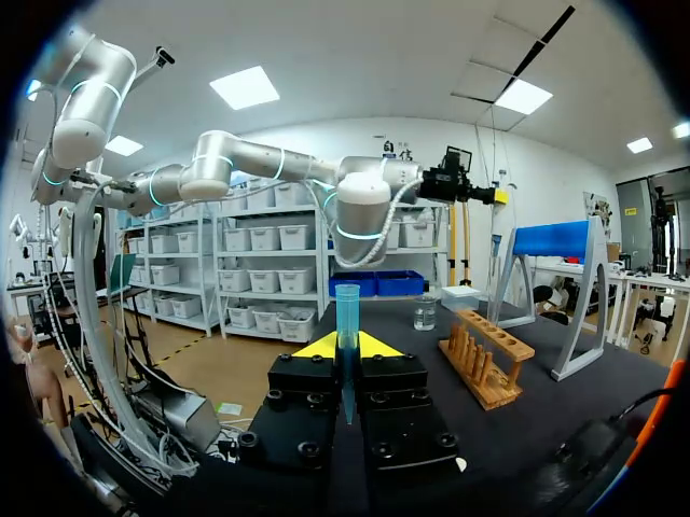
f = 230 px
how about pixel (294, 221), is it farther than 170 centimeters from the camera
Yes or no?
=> yes
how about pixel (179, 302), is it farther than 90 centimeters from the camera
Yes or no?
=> yes
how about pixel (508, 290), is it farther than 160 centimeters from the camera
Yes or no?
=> yes
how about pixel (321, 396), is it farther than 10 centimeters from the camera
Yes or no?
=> no
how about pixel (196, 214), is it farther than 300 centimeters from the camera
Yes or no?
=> no
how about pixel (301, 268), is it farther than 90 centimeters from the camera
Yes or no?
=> yes
